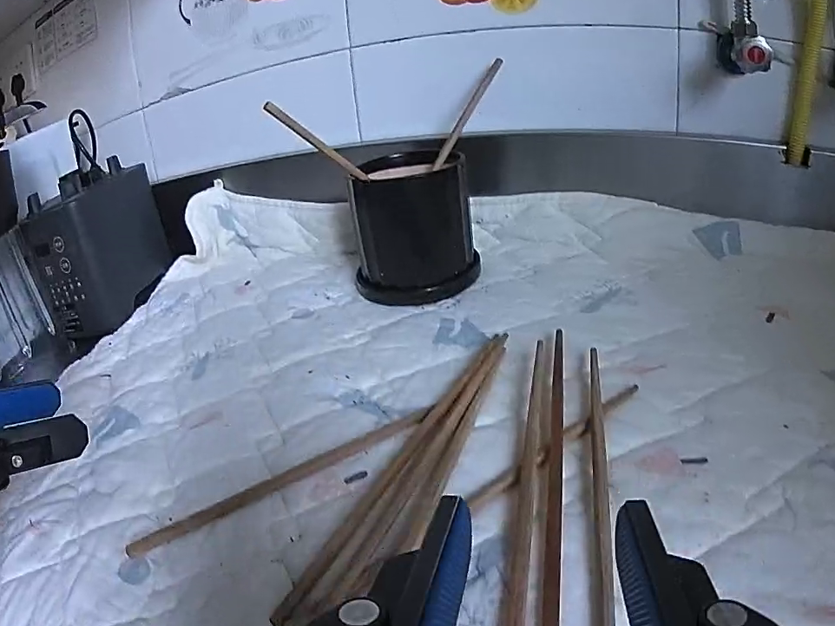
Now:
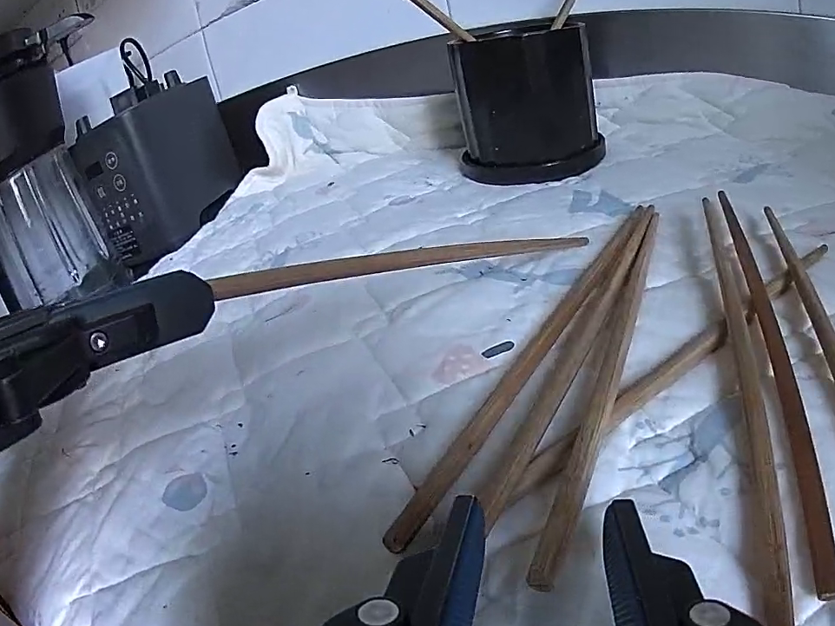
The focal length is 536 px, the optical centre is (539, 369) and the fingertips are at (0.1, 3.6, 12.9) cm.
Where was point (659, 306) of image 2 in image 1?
[479, 446]
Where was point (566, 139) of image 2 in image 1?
[441, 266]
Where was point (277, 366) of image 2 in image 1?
[199, 471]
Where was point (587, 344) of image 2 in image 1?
[417, 480]
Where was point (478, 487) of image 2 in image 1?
[332, 586]
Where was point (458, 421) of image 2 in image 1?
[324, 534]
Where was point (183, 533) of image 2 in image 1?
[135, 602]
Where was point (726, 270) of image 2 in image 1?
[534, 418]
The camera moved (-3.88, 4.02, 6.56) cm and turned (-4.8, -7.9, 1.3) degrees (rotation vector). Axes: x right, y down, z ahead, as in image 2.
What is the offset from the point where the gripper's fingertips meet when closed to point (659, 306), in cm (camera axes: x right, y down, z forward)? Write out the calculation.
Match in image 1: (479, 446)
Lens distortion: small
Without the rotation = (479, 446) rotated by (4.8, 7.9, -1.3) degrees = (555, 401)
Shift in x = 555 - 659 = -104 px
Pixels from centre = 555 - 539 = 16 px
Depth = (focal length × move right - pixels from centre × move ahead) / shift = (536 × (-3.88) - 16 × 6.56) / (-104) = (-2079.68 - 104.96) / (-104) = -2184.64 / (-104) = 21.0 cm
Right of the camera = (x - centre x) × depth / focal length = (659 - 539) × 21.0 / 536 = 4.7 cm
Down from the camera = (y - centre y) × depth / focal length = (306 - 369) × 21.0 / 536 = -2.5 cm
Offset = (right, down, depth) - fingertips = (4.7, -2.5, 21.0) - (0.1, 3.6, 12.9) = (4.6, -6.1, 8.1) cm
Would the fingertips close on that exact spot? no
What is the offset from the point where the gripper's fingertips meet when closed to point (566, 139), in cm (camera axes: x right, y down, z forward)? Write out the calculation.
Match in image 1: (441, 266)
Lens distortion: too large to triangulate
Depth by eye ≈ 32.4 cm
Right of the camera ≈ 1.8 cm
Down from the camera ≈ -15.0 cm
Offset = (right, down, depth) - fingertips = (1.8, -15.0, 32.4) - (0.1, 3.6, 12.9) = (1.7, -18.6, 19.5) cm
Would the fingertips close on that exact spot? no
